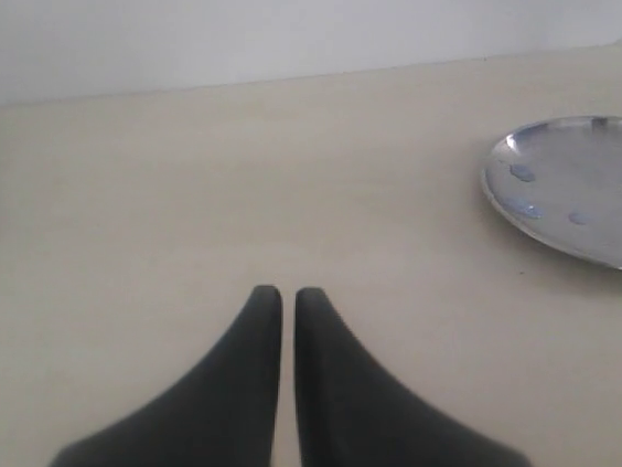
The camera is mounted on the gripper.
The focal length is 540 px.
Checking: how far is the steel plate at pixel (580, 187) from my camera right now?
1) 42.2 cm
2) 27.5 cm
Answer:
1
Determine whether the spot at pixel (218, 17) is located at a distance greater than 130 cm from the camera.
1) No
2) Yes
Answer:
1
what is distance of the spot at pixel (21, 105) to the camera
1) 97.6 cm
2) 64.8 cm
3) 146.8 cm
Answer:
2
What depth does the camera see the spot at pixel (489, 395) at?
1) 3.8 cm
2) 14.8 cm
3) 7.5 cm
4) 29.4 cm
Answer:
4
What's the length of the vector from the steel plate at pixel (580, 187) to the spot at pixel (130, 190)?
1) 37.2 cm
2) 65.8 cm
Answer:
1
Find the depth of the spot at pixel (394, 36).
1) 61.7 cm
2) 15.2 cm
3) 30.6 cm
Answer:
1
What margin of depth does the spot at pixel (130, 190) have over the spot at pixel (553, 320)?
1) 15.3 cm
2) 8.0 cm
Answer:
1
